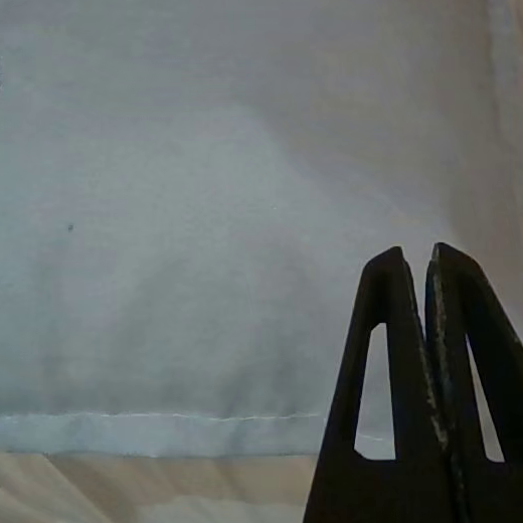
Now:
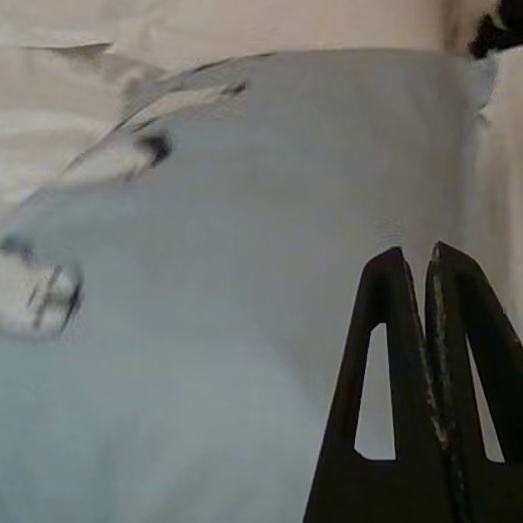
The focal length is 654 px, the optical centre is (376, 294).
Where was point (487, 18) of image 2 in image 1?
out of view
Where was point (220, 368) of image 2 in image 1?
[177, 138]
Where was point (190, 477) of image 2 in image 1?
[153, 282]
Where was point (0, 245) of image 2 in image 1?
out of view
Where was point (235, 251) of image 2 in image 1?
[191, 5]
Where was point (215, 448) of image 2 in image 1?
[180, 239]
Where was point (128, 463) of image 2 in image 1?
[72, 274]
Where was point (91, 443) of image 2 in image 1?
[22, 254]
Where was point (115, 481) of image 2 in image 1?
[60, 299]
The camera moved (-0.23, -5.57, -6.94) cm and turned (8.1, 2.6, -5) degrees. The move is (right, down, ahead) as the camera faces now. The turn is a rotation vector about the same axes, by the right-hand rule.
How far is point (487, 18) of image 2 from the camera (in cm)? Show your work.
Same point in image 1: out of view, so can't triangulate
Depth by eye ≈ 114.9 cm
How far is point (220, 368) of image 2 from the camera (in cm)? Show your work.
Same point in image 1: (177, 138)
Lens distortion: small
Without the rotation = (177, 138) rotated by (-8.1, -2.6, 5) degrees = (160, 214)
Parallax in y = 214 - 368 = -154 px
Pixels from centre = 214 - 294 = -80 px
Depth = (focal length · move down - pixels from centre · move ahead) / parallax = (654 · (-5.57) - (-80) · (-6.94)) / (-154) = (-3642.78 - 555.2) / (-154) = -4197.98 / (-154) = 27.3 cm
